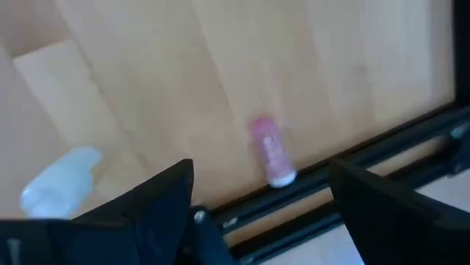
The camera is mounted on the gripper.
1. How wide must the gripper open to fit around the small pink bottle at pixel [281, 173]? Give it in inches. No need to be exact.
About 1 inch.
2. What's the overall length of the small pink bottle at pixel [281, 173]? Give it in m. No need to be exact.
About 0.07 metres.
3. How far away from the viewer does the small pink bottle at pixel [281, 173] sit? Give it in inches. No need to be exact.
About 9 inches.
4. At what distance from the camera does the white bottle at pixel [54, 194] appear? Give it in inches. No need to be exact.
About 6 inches.
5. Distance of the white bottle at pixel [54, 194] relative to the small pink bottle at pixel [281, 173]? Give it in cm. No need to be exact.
About 18 centimetres.
